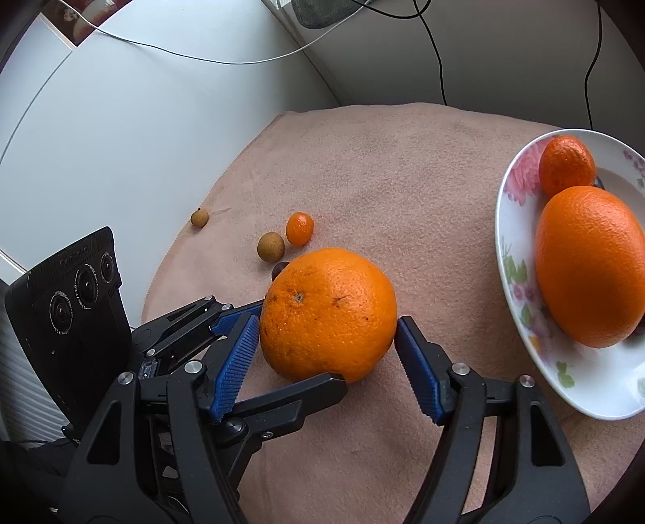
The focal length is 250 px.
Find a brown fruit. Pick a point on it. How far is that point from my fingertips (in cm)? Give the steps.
Where the fingertips would meet: at (326, 323), depth: about 12.9 cm
Brown fruit: at (272, 244), depth: about 21.7 cm
Ahead = object depth - fingertip depth = 21.7 - 12.9 = 8.8 cm
Right of the fingertips: about -4.7 cm
Down from the fingertips: about -4.5 cm
Straight-line distance = sqrt(ahead^2 + right^2 + down^2) = sqrt(8.8^2 + (-4.7)^2 + (-4.5)^2) = 10.9 cm
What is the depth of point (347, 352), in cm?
9.6
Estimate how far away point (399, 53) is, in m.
0.282
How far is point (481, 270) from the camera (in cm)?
12.9
